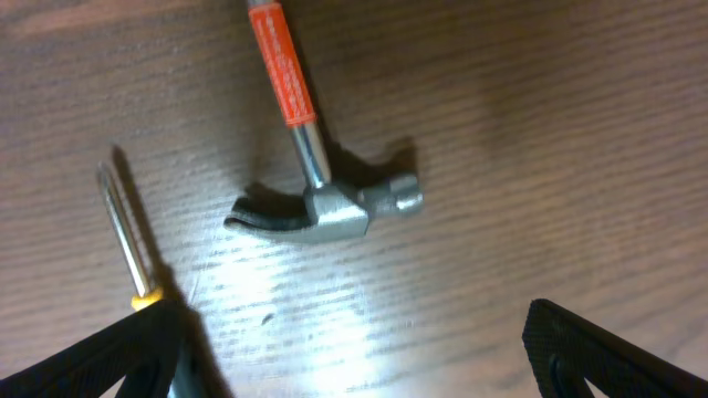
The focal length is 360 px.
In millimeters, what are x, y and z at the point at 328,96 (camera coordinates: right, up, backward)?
(-8, 34, -121)

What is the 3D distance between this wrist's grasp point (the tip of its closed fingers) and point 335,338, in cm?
6.5

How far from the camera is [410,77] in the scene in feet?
0.393

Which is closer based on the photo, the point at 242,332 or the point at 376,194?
the point at 376,194

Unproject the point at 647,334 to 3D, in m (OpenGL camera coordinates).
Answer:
(0.134, -0.062, -0.160)

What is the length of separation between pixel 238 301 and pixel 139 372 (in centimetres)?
6.3

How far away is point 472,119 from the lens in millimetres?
125

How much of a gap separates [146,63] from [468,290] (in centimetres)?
14.5

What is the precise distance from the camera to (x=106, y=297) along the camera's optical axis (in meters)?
0.143

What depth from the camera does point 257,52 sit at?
115 millimetres

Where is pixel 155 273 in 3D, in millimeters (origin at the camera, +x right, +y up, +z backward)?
(-77, -30, -140)

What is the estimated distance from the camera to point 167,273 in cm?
14.1

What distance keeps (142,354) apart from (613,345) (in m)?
0.097

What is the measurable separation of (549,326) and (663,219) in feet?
0.322

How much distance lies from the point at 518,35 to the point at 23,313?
214 mm

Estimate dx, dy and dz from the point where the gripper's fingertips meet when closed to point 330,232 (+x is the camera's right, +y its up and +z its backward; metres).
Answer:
(-0.007, 0.023, -0.028)

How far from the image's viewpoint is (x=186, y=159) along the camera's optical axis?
12.6cm

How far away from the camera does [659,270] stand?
0.149 metres

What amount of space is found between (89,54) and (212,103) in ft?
0.133

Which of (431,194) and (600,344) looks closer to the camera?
(600,344)

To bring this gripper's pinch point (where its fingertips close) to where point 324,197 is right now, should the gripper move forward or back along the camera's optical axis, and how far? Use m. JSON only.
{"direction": "forward", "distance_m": 0.023}

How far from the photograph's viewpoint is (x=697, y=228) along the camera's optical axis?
0.470 feet

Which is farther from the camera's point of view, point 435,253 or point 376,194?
point 435,253

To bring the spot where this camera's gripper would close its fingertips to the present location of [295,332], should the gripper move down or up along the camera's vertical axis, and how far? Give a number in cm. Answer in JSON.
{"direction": "down", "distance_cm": 2.2}

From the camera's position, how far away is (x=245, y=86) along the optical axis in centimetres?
11.9

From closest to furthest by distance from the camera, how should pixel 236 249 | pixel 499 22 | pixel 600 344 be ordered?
pixel 600 344, pixel 499 22, pixel 236 249

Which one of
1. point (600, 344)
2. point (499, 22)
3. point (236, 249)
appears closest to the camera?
point (600, 344)
